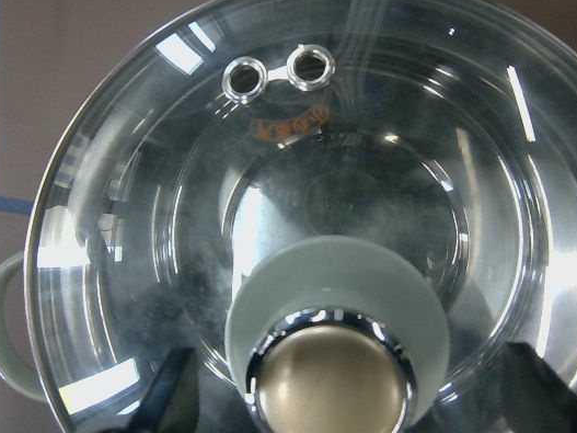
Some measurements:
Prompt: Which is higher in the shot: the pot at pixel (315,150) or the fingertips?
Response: the pot at pixel (315,150)

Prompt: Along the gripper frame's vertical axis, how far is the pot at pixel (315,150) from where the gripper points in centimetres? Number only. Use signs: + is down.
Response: -5.9

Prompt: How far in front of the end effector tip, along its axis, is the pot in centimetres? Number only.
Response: 10.8

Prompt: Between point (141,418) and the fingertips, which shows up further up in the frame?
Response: the fingertips

